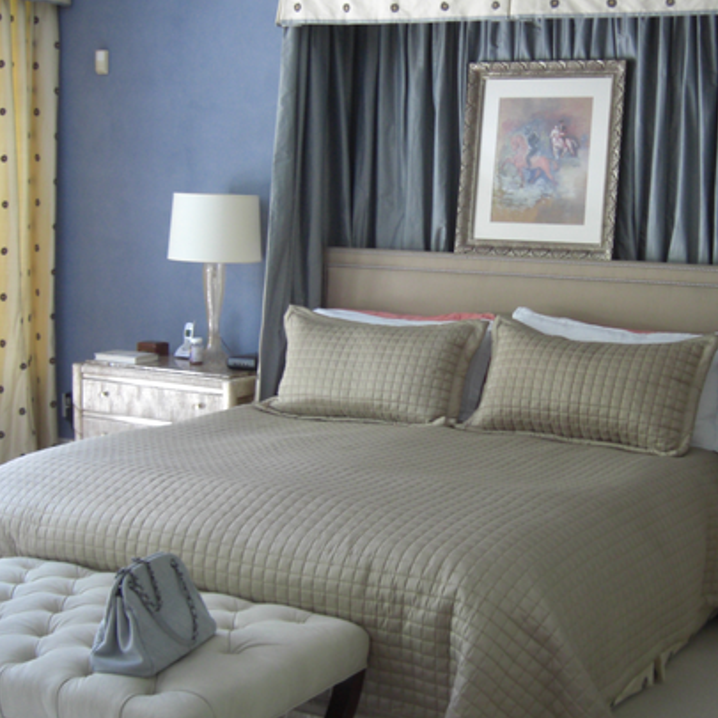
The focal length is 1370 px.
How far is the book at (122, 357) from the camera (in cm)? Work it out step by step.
Edges: (94, 355), (158, 359)
Physical span ≈ 30.2 cm
Span in the image = √((158 - 94)² + (359 - 355)²) = 64 px
Distance = focal length · physical span / span in the image = 1370 · 30.2 / 64 = 646.5 cm
